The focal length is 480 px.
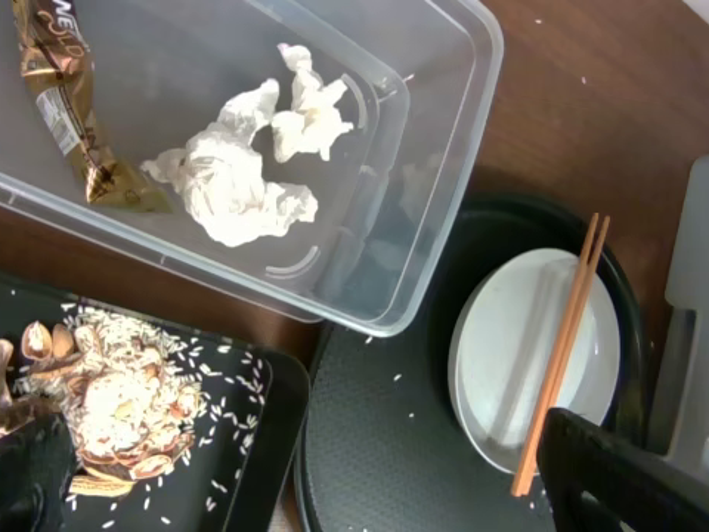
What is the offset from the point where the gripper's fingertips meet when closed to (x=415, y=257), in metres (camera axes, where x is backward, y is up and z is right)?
(-0.160, 0.038, 0.041)

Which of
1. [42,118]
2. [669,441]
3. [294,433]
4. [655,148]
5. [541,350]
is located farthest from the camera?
[655,148]

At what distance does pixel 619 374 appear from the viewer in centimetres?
48.6

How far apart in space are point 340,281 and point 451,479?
0.20 meters

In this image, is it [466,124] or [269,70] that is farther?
[269,70]

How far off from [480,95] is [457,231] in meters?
0.14

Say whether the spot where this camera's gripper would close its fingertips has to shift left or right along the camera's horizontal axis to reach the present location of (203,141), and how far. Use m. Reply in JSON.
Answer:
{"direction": "left", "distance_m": 0.072}

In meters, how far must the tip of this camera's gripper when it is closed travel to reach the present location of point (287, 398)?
0.23

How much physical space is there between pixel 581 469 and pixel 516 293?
13.63 inches

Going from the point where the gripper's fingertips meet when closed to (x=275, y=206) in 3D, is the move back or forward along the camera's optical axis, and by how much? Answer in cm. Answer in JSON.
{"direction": "forward", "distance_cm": 17.3}

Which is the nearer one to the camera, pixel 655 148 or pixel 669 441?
pixel 669 441

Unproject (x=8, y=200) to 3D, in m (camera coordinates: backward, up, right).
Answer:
(-0.239, 0.035, -0.186)

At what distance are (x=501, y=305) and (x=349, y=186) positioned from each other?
169mm

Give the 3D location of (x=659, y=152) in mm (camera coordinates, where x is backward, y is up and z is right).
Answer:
(-525, 117, 314)

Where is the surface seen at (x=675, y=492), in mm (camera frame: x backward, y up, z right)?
(-67, -30, 42)

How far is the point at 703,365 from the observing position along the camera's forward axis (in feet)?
1.58

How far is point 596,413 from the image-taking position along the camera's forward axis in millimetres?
450

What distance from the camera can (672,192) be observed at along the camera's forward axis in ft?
1.76

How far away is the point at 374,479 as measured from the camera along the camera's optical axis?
1.174 feet

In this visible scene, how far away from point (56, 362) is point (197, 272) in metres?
0.09

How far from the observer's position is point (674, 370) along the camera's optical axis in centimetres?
50.5

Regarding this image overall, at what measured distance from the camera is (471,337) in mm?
395

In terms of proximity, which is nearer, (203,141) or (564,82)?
(203,141)

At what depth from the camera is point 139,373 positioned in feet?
0.88

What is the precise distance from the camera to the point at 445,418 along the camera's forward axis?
388 mm

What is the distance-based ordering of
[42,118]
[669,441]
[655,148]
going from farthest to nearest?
[655,148] > [669,441] > [42,118]

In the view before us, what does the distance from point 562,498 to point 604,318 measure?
16.07 inches
